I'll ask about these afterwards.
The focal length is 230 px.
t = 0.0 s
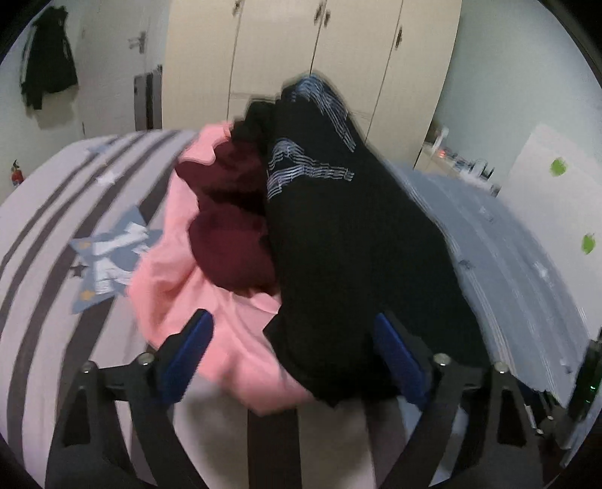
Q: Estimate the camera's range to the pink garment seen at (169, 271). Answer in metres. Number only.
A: 0.188
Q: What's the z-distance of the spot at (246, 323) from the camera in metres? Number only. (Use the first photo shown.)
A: 0.178
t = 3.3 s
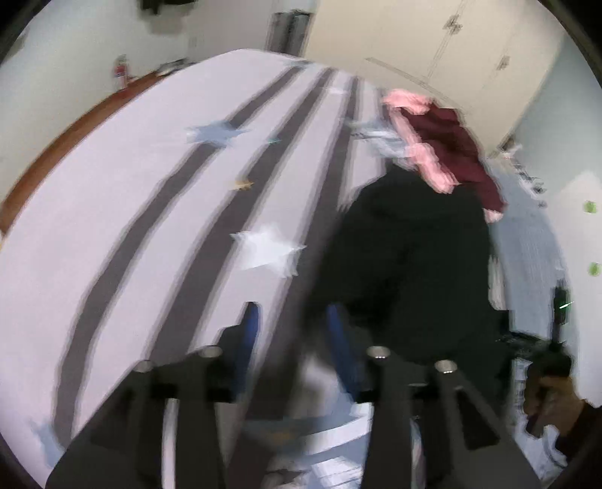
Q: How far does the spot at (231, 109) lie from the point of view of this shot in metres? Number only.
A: 0.353
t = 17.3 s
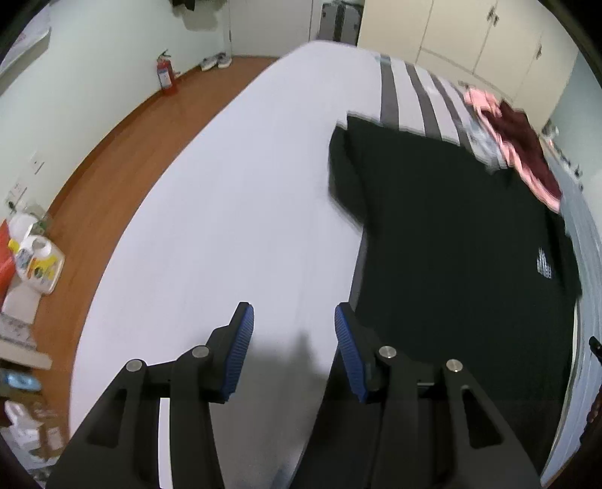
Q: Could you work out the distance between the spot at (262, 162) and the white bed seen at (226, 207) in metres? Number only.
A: 0.102
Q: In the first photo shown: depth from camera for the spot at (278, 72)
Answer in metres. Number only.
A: 0.931
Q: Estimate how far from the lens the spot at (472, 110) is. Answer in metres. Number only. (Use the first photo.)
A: 1.117
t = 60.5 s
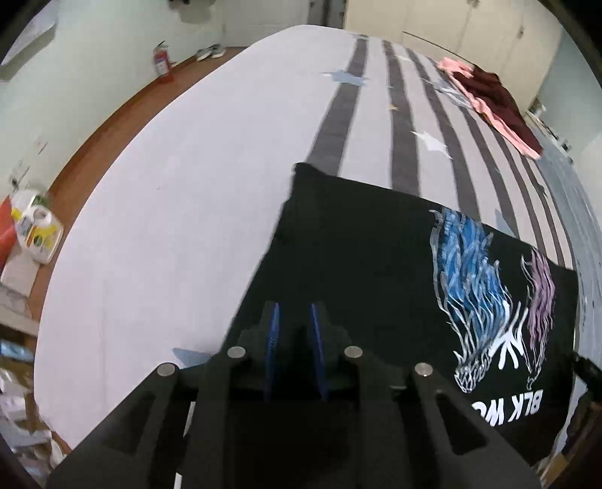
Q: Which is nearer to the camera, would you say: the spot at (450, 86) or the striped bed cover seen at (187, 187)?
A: striped bed cover seen at (187, 187)
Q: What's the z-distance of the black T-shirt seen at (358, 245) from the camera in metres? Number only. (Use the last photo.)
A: 0.185
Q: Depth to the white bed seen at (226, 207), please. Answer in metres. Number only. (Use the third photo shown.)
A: 0.314
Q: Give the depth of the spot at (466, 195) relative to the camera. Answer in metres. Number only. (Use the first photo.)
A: 0.543
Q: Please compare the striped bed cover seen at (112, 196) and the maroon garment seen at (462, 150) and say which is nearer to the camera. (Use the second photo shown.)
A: striped bed cover
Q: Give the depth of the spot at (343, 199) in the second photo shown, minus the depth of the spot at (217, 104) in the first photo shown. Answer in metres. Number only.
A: -0.719
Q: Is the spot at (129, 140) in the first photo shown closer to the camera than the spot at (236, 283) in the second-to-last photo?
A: No
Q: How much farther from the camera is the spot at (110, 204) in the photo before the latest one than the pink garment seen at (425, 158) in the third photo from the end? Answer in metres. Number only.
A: 0.627
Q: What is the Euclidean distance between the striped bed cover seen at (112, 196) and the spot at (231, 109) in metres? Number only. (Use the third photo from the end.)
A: 0.257
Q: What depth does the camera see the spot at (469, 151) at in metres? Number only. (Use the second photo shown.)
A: 0.454
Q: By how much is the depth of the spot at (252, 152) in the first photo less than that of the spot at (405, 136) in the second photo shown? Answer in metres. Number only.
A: 0.220
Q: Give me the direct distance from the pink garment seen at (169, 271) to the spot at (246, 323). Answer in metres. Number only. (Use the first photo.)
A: 0.084
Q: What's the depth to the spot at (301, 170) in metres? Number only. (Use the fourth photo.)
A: 0.219
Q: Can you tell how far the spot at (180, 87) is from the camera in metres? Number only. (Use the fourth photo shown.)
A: 1.261
